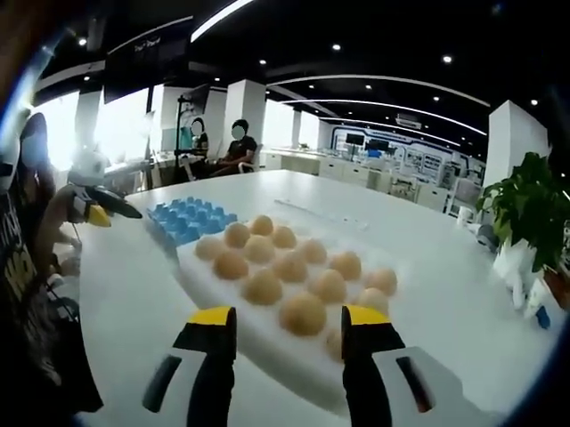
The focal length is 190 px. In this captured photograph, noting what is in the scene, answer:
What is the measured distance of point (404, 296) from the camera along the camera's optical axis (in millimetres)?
192

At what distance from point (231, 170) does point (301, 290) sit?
6.915 feet

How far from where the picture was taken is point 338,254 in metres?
0.24

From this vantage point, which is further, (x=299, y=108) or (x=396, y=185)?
(x=299, y=108)

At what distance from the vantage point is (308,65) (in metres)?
2.95

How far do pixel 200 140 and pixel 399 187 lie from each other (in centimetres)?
453.1

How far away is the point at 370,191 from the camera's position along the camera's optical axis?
3.017ft

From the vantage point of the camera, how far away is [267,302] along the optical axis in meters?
0.17

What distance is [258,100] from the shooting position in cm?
411.4

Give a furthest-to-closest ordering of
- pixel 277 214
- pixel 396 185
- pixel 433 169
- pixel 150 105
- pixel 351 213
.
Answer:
pixel 433 169
pixel 396 185
pixel 150 105
pixel 351 213
pixel 277 214

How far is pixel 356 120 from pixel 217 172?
5822mm

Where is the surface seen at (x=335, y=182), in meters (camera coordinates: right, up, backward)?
(0.265, 0.215, -1.021)

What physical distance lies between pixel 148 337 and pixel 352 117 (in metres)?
7.25

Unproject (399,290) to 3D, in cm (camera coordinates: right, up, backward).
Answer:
(14.5, -9.1, -20.2)

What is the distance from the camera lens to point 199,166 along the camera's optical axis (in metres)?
2.17

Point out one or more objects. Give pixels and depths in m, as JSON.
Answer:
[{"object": "eggs", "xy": [303, 313], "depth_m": 0.146}]

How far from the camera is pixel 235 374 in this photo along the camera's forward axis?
122 mm

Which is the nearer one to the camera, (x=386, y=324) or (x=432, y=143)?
(x=386, y=324)
